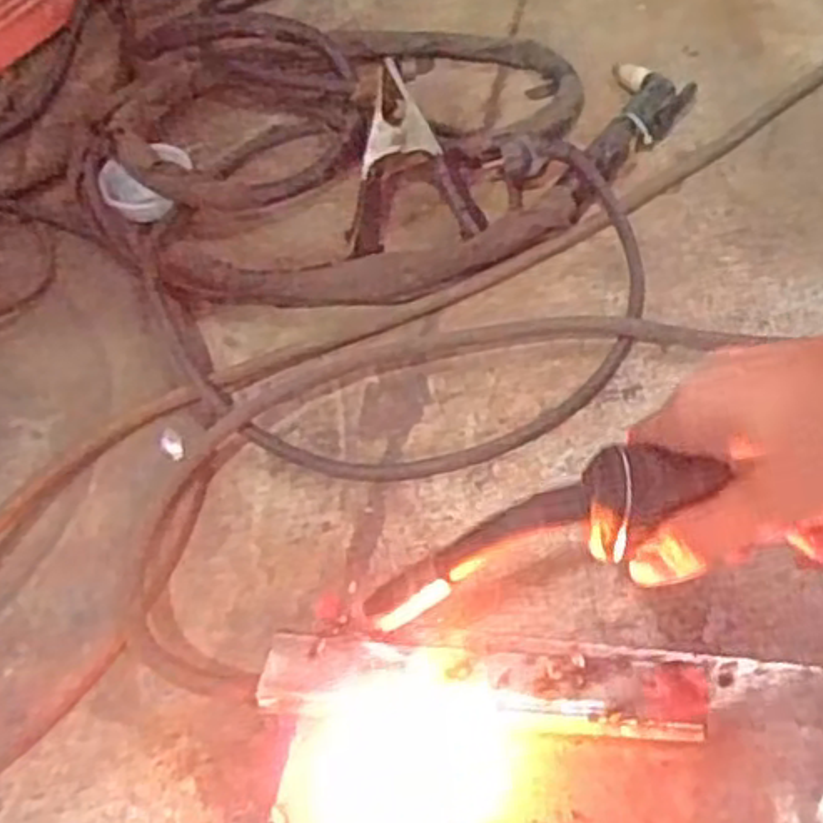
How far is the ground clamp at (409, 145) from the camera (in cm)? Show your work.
Endpoints: (383, 61), (383, 249)
True size ~ 13.9 cm
Apparent size = 249 - 61 = 188 px
Focal length ~ 1000 px
Distance from the camera = focal length * true size / apparent size = 1000 * 13.9 / 188 = 73.9 cm
